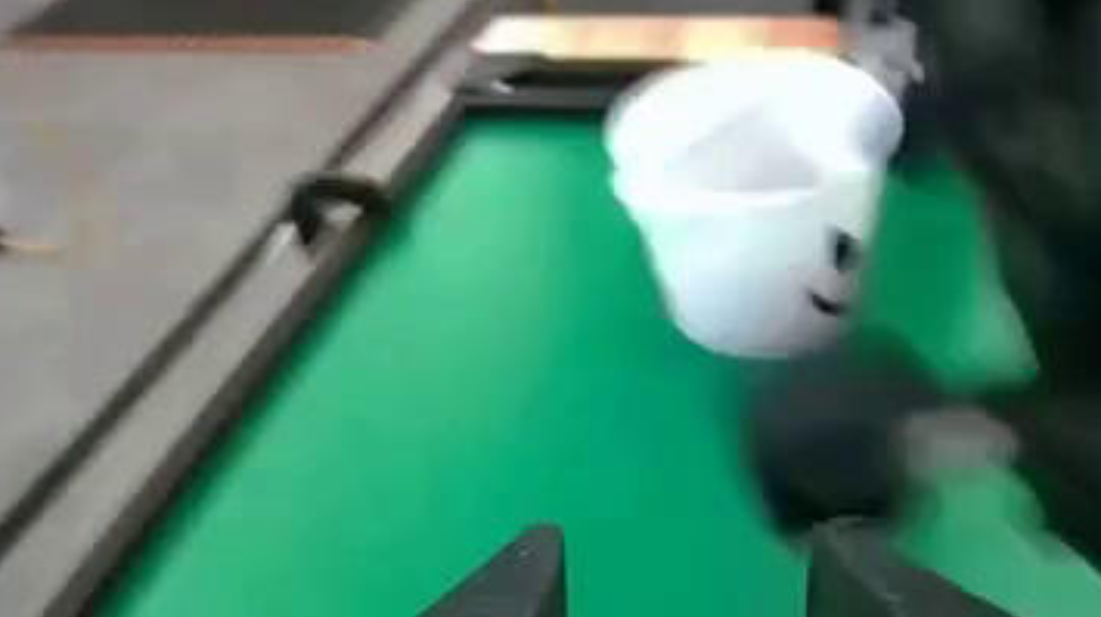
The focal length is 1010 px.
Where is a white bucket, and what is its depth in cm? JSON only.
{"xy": [752, 134], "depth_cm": 58.5}
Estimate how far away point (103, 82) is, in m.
3.04
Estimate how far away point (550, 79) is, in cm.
80.5
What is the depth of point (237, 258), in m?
2.27
